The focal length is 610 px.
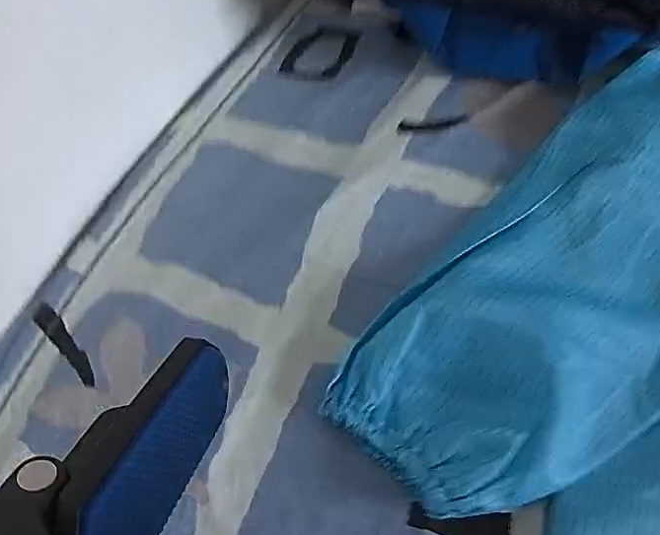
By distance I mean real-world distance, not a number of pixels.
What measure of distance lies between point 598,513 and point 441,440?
0.082m

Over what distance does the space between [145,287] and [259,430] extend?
11.7 centimetres

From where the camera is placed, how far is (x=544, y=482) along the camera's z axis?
0.258 metres

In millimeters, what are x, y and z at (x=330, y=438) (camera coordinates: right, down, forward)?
(-2, 83, 288)

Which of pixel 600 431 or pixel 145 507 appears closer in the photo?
pixel 145 507

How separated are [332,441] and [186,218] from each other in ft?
0.581

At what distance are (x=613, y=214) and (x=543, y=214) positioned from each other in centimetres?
4.5

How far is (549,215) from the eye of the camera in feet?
1.147

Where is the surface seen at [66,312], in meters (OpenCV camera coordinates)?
(-0.162, 0.032, 0.347)

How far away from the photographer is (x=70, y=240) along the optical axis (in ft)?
1.261

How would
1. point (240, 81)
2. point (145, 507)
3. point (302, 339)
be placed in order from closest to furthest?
point (145, 507)
point (302, 339)
point (240, 81)

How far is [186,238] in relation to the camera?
37.5 cm

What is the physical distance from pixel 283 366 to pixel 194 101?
249 millimetres

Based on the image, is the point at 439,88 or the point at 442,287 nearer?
the point at 442,287

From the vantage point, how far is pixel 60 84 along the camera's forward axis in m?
0.348

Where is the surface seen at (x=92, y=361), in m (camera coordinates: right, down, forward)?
(-0.137, 0.056, 0.325)

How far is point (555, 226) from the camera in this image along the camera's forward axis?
0.345 metres

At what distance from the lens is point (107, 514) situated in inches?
3.05

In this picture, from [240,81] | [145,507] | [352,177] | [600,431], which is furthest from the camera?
[240,81]

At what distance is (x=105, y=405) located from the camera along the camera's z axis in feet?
1.008

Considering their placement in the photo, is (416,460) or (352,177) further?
(352,177)

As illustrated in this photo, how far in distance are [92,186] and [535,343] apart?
0.991ft

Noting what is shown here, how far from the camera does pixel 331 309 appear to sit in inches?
13.14
